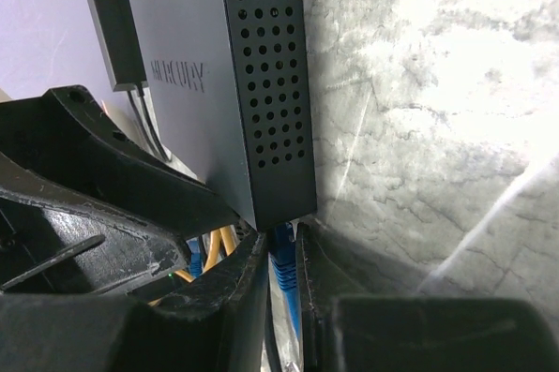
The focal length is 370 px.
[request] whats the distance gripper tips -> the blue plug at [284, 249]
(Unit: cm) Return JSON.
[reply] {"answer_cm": 0.7}
